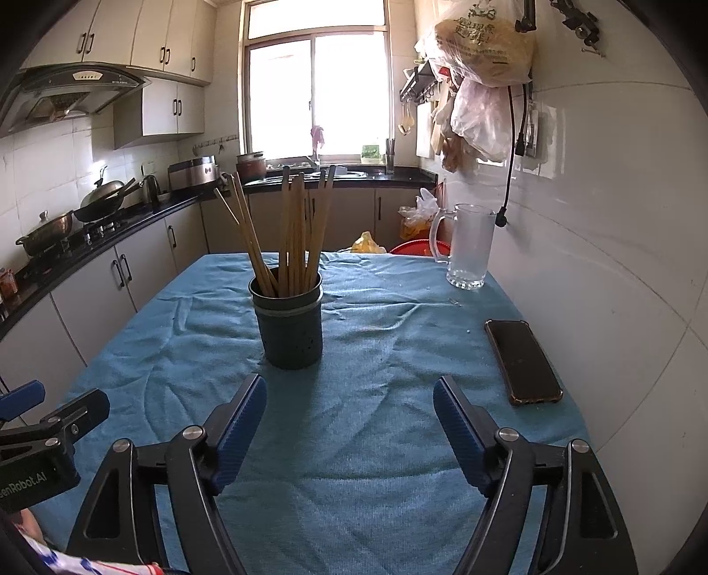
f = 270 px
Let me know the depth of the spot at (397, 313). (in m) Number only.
0.416
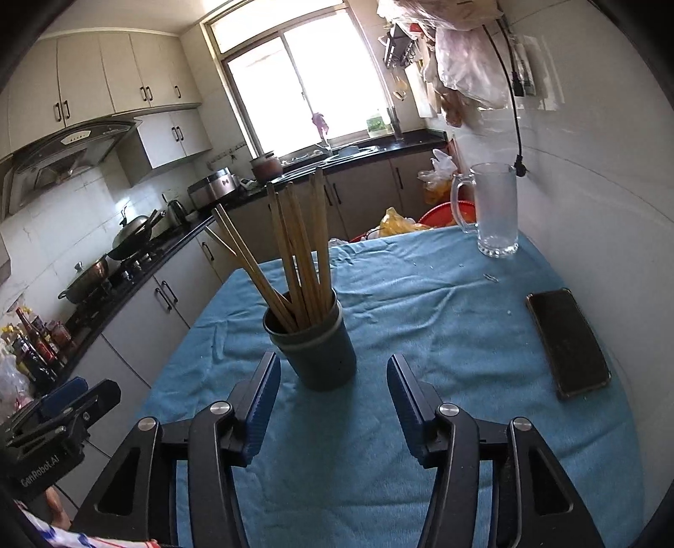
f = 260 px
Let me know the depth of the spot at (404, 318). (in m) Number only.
0.346
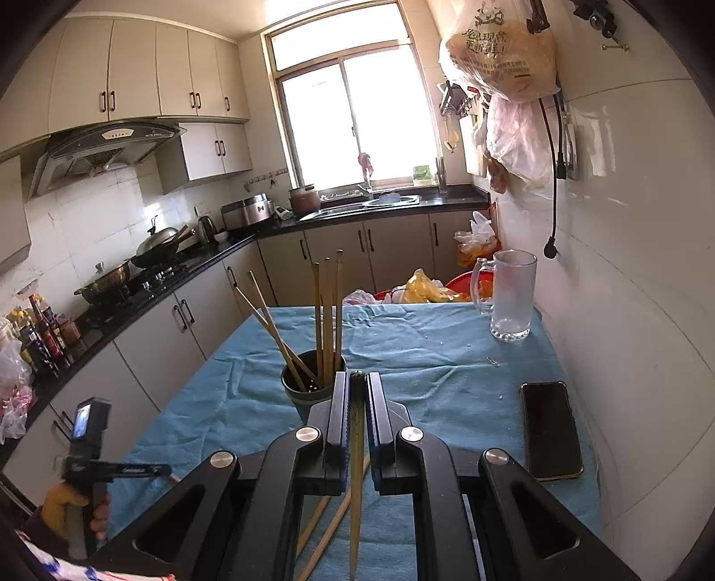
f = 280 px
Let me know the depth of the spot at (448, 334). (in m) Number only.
0.504
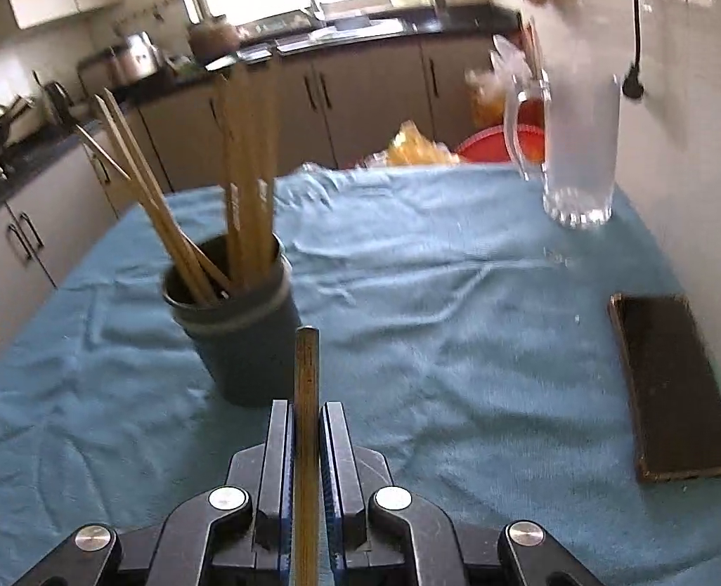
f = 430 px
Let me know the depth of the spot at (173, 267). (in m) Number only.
0.269
